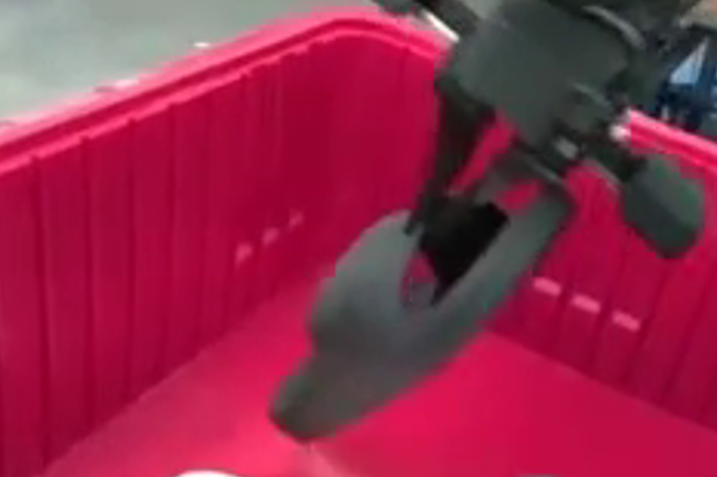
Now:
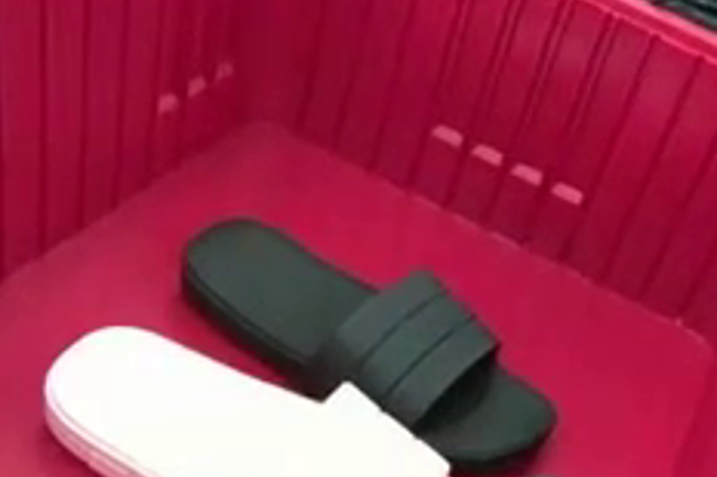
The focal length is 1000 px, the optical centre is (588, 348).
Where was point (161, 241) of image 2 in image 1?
[239, 384]
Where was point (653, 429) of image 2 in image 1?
out of view
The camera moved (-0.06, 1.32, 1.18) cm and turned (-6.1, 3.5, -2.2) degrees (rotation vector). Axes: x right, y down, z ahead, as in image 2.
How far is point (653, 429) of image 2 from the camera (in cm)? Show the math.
Same point in image 1: out of view, so can't triangulate
Depth ≈ 65.2 cm
